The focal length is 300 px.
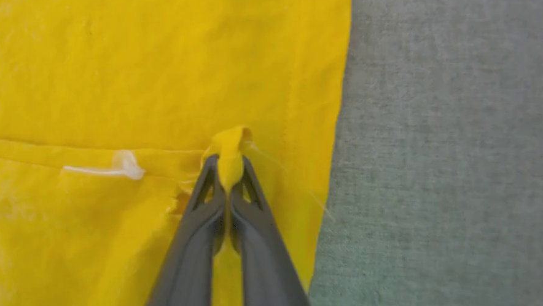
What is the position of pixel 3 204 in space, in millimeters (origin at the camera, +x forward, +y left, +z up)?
(97, 95, -19)

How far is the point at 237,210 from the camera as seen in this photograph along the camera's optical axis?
0.079 metres

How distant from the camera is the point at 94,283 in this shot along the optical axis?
3.87 inches

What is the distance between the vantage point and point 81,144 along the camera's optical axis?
102 millimetres

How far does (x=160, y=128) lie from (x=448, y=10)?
11.0 centimetres

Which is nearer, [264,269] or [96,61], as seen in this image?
[264,269]

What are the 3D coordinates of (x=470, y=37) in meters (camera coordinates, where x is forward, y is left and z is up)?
(0.109, -0.068, 0.040)

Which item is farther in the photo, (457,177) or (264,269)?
(457,177)

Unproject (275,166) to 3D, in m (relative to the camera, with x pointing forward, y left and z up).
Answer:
(0.103, -0.001, -0.004)

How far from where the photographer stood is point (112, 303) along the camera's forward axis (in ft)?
0.311

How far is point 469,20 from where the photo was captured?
11.0 centimetres

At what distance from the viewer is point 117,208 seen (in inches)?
3.92

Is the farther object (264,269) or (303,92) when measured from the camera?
(303,92)

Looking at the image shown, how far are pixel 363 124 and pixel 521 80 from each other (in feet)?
0.178

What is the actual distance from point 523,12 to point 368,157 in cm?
7.5

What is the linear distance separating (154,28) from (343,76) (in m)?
0.072

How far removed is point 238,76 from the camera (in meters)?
0.103

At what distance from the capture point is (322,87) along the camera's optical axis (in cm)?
10.5

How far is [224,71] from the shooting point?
0.103 meters

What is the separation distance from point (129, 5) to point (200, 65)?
4.1cm
